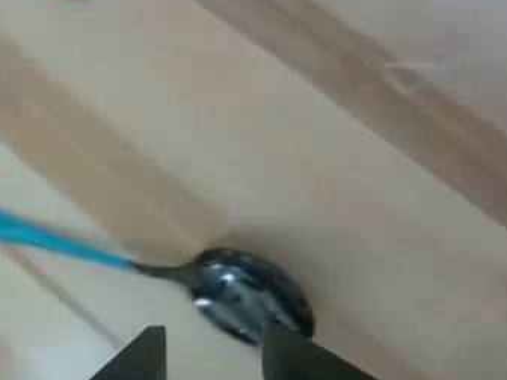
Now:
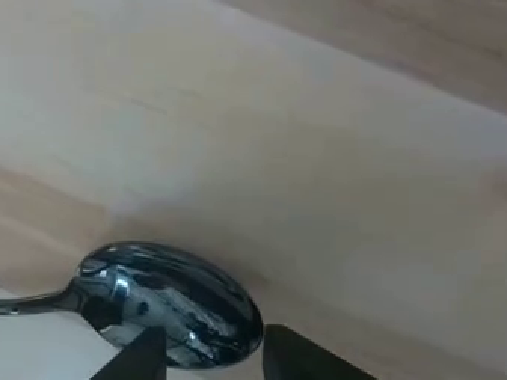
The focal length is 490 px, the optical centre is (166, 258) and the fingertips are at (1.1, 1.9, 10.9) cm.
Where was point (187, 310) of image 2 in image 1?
[272, 310]
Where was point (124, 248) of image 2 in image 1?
[238, 255]
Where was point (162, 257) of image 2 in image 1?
[264, 270]
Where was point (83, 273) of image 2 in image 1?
[204, 263]
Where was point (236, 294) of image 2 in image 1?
[301, 303]
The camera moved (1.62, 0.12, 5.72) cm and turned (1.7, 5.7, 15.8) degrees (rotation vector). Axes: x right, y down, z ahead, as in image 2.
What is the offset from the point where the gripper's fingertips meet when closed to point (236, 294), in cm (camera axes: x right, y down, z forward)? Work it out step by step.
Match in image 1: (301, 303)
Lens distortion: small
Corrected for the turn = (301, 303) rotated by (-1.7, -5.7, -15.8) degrees = (259, 285)
Shift in x = 259 - 236 = 23 px
Pixels from centre = 259 - 166 = 93 px
Depth = (focal length * move right - pixels from centre * move ahead) / shift = (490 * 1.62 - 93 * 5.72) / 23 = (793.8 - 531.96) / 23 = 261.84 / 23 = 11.4 cm
Right of the camera = (x - centre x) * depth / focal length = (236 - 166) * 11.4 / 490 = 1.6 cm
Down from the camera = (y - centre y) * depth / focal length = (294 - 258) * 11.4 / 490 = 0.8 cm
From the fingertips = (right, down, depth) - fingertips = (1.6, 0.8, 11.4) - (1.1, 1.9, 10.9) = (0.5, -1.1, 0.5) cm
Between the fingers? maybe
